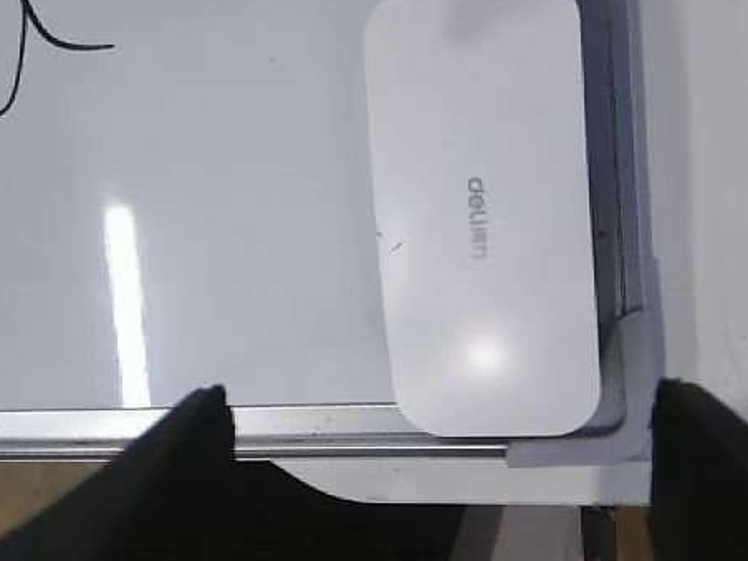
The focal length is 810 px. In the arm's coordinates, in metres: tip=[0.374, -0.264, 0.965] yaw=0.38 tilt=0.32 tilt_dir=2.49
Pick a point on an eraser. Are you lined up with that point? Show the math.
Eraser: at (482, 199)
Where the gripper would land: (493, 299)
Offset right in the picture ≈ -0.003 m
Offset up in the picture ≈ 0.027 m
Picture right, in the arm's axes = (cos(yaw), sin(yaw)) = (cos(0.38), sin(0.38)) = (0.929, 0.371)
Picture up, in the arm's axes = (-sin(yaw), cos(yaw)) = (-0.371, 0.929)
Move = offset right · picture right + offset up · picture up = -0.003 · (0.929, 0.371) + 0.027 · (-0.371, 0.929) = (-0.013, 0.024) m
Goal = tip + move = (0.374, -0.264) + (-0.013, 0.024) = (0.361, -0.240) m
Distance to move = √((-0.013)² + 0.024²) = 0.027 m
Lined up (within 0.02 m)? 0.027 ≥ 0.02, so no
